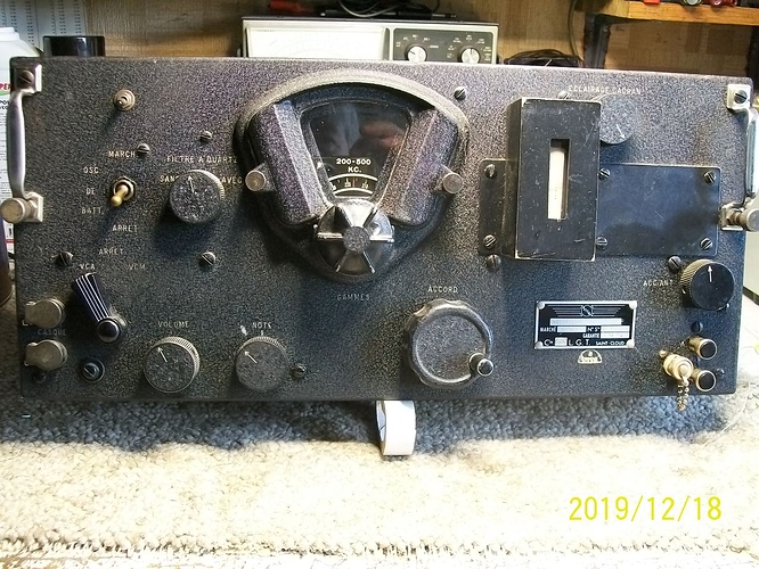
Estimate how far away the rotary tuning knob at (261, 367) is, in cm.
49.1
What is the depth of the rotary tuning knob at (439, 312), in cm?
48.9
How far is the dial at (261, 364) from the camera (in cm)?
49.1
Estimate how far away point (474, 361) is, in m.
0.471
